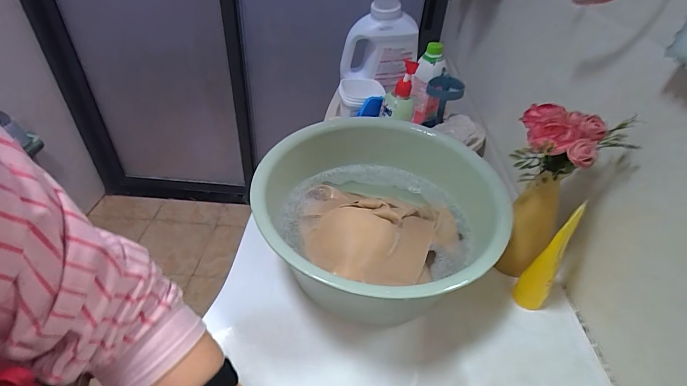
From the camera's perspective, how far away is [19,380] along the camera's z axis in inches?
7.69

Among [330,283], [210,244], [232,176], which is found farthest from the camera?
[232,176]

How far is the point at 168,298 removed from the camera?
28.1cm

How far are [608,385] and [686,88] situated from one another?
12.27 inches

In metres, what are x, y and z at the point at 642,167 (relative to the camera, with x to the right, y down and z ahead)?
(0.312, -0.026, 0.389)

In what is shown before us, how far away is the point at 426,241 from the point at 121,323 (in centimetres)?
35.1

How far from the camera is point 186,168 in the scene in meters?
1.985

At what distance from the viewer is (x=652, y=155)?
0.376 m

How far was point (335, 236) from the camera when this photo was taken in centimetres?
47.8

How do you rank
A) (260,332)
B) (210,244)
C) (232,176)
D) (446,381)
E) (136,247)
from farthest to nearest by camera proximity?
(232,176), (210,244), (260,332), (446,381), (136,247)

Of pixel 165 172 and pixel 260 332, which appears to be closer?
pixel 260 332

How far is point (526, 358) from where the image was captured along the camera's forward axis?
430mm

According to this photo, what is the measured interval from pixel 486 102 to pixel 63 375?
913mm

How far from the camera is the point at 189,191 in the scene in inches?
78.83

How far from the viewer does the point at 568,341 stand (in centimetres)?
44.7

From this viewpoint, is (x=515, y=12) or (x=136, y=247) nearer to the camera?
(x=136, y=247)

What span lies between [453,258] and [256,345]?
0.268 meters

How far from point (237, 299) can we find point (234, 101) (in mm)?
1425

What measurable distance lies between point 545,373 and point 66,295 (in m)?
0.459

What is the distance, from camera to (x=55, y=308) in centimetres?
21.4

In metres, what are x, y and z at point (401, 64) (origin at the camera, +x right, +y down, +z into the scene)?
(0.128, -0.285, 0.826)

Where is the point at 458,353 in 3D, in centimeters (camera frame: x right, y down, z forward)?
(13.4, 18.8, 43.6)

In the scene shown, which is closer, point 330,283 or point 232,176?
point 330,283
